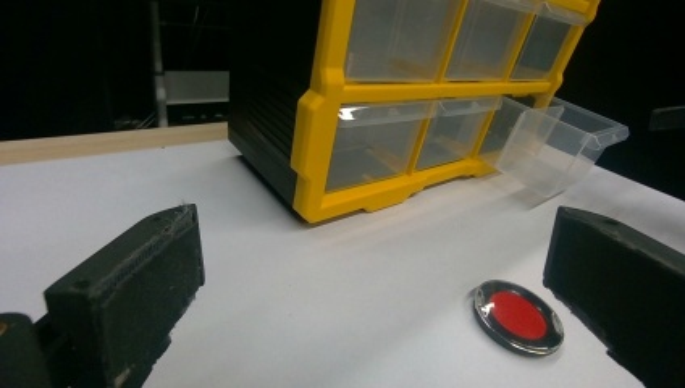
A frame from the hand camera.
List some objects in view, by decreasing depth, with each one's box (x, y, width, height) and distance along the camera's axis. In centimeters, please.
1. clear plastic drawer: [511, 3, 75, 78]; 40.1 cm
2. clear plastic drawer: [417, 97, 84, 73]; 38.5 cm
3. clear plastic drawer: [494, 99, 134, 98]; 37.2 cm
4. clear plastic drawer: [446, 0, 89, 81]; 33.0 cm
5. clear plastic drawer: [326, 102, 105, 89]; 31.3 cm
6. clear plastic drawer: [346, 0, 113, 82]; 26.0 cm
7. yellow drawer cabinet: [229, 0, 399, 223]; 25.5 cm
8. red and black disc: [473, 280, 91, 76]; 25.0 cm

